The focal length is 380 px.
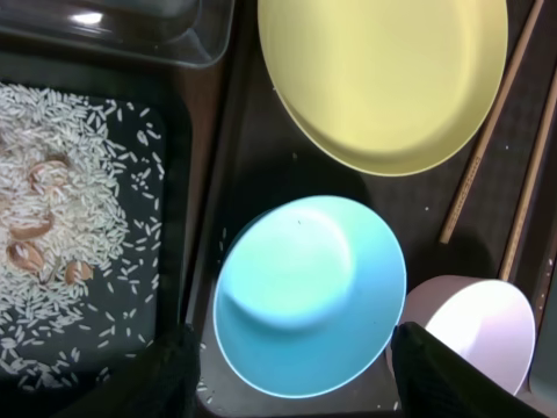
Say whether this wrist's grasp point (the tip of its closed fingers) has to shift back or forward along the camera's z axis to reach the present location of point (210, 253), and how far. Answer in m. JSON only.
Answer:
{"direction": "forward", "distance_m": 0.140}

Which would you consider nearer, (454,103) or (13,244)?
(13,244)

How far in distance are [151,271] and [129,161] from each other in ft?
0.213

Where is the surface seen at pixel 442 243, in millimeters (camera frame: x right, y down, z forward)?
(131, 27, 295)

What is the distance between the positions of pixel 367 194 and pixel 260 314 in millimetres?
111

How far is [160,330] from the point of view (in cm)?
23.2

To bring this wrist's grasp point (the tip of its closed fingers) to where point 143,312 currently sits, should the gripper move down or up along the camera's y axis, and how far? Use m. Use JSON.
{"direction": "down", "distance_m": 0.028}

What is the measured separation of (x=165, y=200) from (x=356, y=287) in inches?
5.50

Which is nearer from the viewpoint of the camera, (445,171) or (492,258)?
(445,171)

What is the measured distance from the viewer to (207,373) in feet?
0.812

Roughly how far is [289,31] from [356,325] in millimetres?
192

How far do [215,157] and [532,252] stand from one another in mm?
294

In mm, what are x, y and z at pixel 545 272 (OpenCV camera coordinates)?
(253, 60, 343)

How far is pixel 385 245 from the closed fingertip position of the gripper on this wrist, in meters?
0.151

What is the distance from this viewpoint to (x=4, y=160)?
189mm

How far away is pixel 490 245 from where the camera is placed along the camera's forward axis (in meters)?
0.312

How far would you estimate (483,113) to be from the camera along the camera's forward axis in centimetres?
26.2

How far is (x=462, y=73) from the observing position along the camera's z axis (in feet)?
0.882

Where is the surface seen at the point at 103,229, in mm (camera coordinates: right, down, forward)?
(-97, 11, 212)

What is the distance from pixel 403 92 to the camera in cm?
26.0

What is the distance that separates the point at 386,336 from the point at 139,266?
156 mm

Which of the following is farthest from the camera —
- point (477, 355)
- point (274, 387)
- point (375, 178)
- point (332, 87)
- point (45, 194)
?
point (477, 355)

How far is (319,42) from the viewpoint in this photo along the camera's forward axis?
23.6 centimetres

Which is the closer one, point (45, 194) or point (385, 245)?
point (45, 194)

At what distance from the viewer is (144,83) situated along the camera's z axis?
0.206 m

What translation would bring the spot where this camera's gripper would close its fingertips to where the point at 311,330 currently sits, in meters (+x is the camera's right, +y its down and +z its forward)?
(0.020, 0.050, 0.165)

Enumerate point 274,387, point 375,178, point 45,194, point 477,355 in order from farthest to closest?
point 477,355, point 375,178, point 274,387, point 45,194
